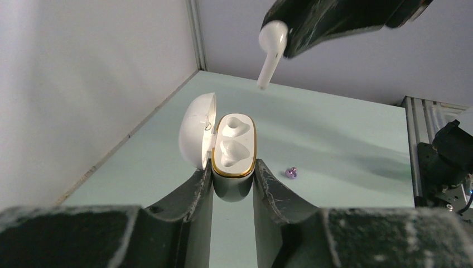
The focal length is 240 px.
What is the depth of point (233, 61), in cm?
91.1
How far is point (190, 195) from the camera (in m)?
0.090
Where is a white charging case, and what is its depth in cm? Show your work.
Position in the image: (225, 144)
Edges: (189, 106), (251, 175)
Span in the image = sqrt((251 - 189)**2 + (175 - 106)**2) = 93 px
Actual span ~ 5.0 cm
Depth = focal length * actual span / span in the image = 240 * 5.0 / 93 = 12.9 cm
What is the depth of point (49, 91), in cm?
47.9
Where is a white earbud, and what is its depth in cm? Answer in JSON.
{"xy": [273, 33], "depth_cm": 11.1}
